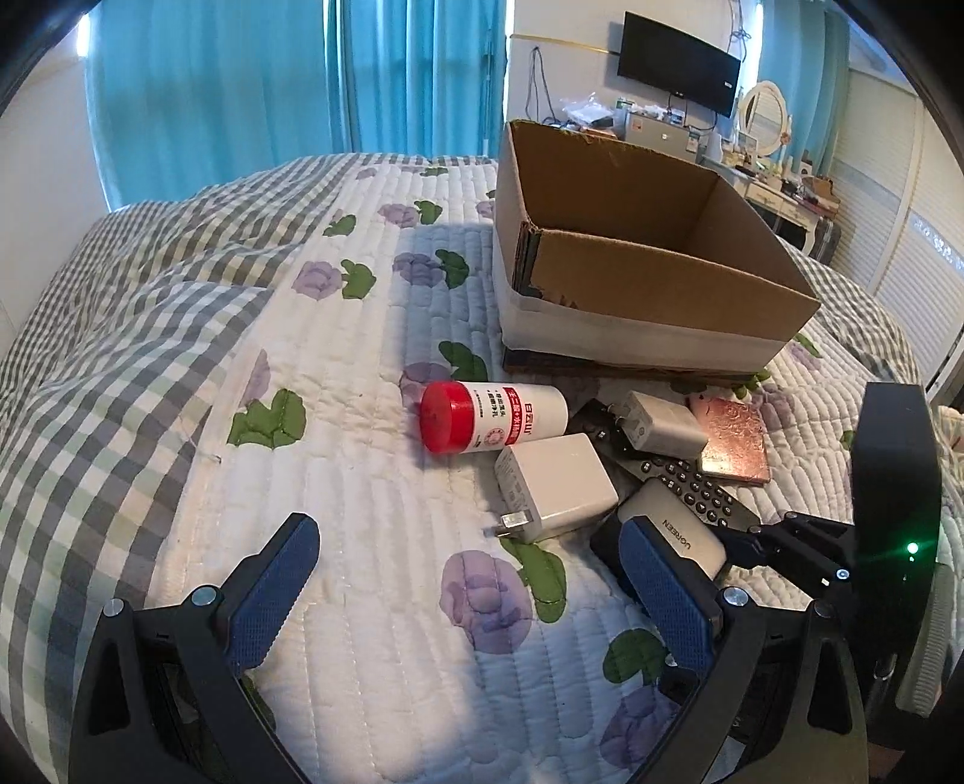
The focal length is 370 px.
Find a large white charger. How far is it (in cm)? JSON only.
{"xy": [555, 486], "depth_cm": 17.7}
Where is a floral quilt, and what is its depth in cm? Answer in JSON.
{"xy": [362, 423], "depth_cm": 17.2}
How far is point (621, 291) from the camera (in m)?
0.167
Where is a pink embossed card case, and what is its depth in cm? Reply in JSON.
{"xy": [732, 438], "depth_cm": 21.8}
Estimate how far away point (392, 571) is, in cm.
13.1
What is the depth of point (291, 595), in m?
0.083
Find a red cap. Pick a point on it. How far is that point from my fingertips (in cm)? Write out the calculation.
Where the fingertips would meet: pixel (467, 509), depth ≈ 13.1 cm
Red cap: pixel (445, 418), depth ≈ 17.0 cm
Forward = object depth - fingertip depth = 17.0 - 13.1 = 3.9 cm
Right of the fingertips ≈ -1.0 cm
Down from the fingertips ≈ -3.2 cm
Total distance = √(forward² + right² + down²) = √(3.9² + (-1.0)² + (-3.2)²) = 5.1 cm
